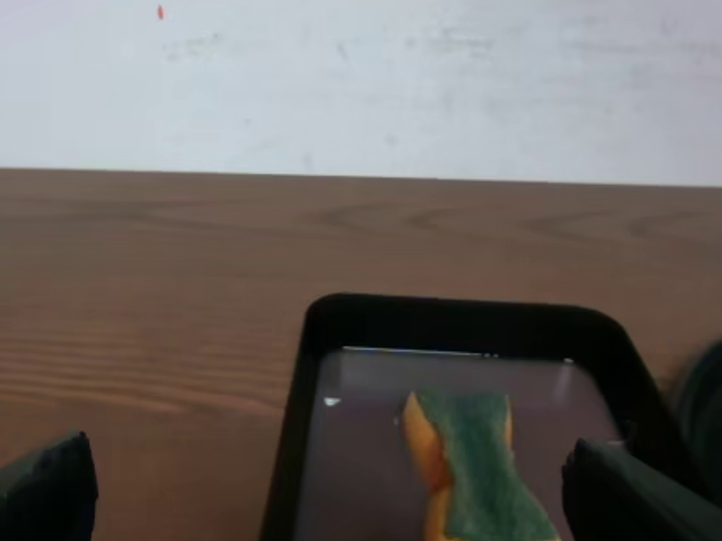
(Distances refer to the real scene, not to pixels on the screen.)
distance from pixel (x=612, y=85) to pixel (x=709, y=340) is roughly 280 millimetres
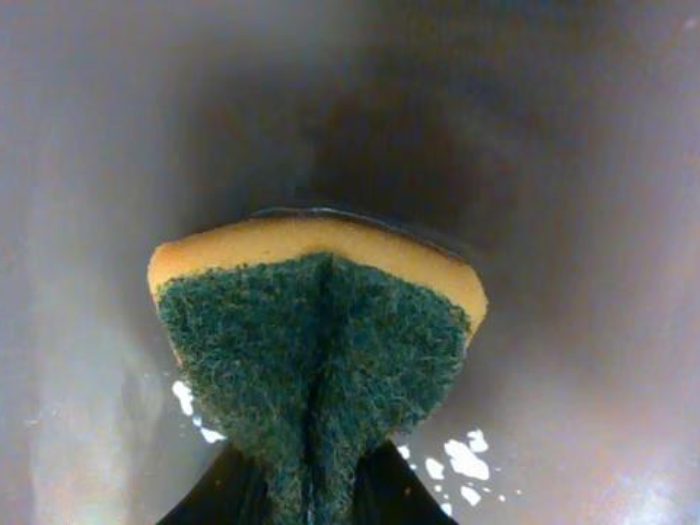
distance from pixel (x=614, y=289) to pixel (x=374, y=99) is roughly 59 millimetres
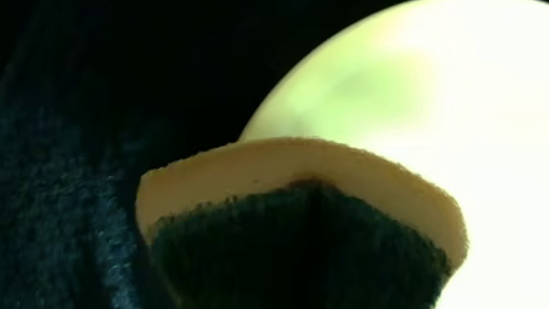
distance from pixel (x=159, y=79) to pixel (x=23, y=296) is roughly 92 millimetres
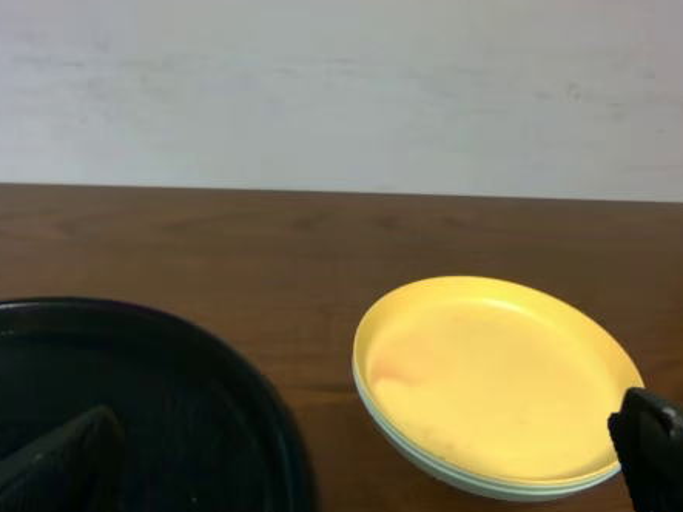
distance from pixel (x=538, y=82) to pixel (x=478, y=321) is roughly 359 millimetres
